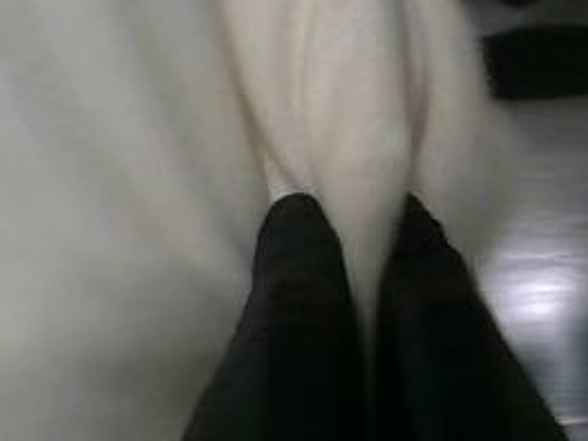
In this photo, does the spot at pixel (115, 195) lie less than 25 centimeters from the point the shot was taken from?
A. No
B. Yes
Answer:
B
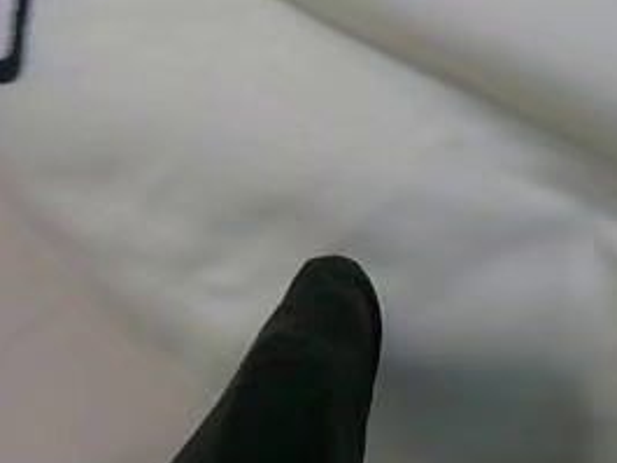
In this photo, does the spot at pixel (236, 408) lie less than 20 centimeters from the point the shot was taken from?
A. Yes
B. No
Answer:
A
